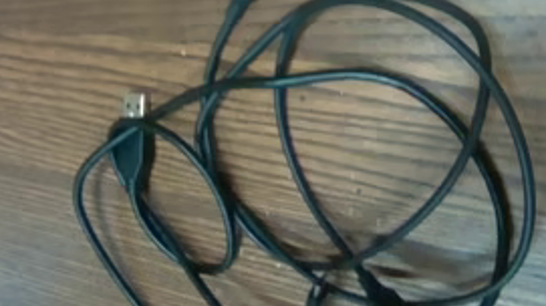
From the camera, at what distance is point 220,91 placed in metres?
0.290

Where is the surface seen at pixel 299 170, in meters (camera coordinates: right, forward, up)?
(0.012, 0.285, -0.008)

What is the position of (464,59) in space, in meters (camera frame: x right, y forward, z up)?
(0.072, 0.241, 0.035)

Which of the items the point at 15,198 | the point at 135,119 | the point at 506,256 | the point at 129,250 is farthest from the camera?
the point at 15,198

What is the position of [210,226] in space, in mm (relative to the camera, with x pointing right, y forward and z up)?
(-29, 317, -36)

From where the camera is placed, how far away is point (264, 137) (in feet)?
0.956

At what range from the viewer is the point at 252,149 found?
0.970ft

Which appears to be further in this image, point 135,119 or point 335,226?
point 135,119

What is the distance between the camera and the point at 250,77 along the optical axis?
0.288 m

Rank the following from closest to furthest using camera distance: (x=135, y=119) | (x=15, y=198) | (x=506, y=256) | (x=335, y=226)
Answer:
(x=506, y=256)
(x=335, y=226)
(x=135, y=119)
(x=15, y=198)

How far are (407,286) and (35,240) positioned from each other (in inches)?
8.67

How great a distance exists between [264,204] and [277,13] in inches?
3.33

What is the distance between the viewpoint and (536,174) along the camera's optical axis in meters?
0.236

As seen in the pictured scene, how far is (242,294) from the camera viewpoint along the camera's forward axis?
0.316m

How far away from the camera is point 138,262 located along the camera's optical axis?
34.6cm

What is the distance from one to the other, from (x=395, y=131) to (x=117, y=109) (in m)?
0.143

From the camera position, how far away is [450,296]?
0.862 ft

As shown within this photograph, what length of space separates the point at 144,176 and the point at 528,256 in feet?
0.601

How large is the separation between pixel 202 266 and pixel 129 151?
0.065m

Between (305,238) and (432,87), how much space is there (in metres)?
0.090

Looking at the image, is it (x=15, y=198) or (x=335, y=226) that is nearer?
(x=335, y=226)

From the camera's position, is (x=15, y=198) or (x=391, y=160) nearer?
(x=391, y=160)

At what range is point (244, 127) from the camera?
296 mm
